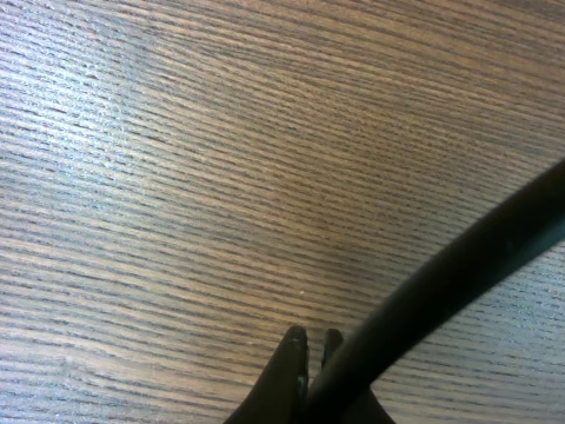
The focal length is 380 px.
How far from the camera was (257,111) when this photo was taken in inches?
4.27

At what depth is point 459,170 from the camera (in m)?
0.12

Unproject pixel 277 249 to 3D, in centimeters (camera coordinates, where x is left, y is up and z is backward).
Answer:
(0.1, -1.1, -11.2)

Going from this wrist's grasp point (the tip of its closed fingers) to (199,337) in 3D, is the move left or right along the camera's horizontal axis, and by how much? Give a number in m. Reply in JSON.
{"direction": "left", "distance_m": 0.031}

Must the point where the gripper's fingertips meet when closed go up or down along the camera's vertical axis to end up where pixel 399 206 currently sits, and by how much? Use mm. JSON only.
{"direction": "up", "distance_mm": 36}

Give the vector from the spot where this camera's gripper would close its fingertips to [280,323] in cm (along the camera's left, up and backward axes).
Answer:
(0.8, 0.1, -1.9)

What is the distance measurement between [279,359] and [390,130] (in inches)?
2.87

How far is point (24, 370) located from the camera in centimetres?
10.9

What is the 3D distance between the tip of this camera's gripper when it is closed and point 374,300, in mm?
30

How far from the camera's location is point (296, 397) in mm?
63

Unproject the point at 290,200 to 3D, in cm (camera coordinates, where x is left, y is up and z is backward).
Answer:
(-0.2, 0.3, -11.1)

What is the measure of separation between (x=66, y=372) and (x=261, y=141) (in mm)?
83

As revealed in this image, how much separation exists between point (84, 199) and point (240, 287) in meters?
0.05

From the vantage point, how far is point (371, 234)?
0.11m

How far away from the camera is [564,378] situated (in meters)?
0.12

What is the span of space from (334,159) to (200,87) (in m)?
0.04

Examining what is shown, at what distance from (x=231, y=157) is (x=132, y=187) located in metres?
0.03

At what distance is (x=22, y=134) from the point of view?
0.10m

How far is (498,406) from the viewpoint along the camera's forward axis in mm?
122

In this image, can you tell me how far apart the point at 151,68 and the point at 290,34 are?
0.04 meters

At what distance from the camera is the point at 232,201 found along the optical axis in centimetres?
11.0

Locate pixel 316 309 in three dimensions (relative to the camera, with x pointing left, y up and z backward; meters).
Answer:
(-0.010, -0.029, -0.114)
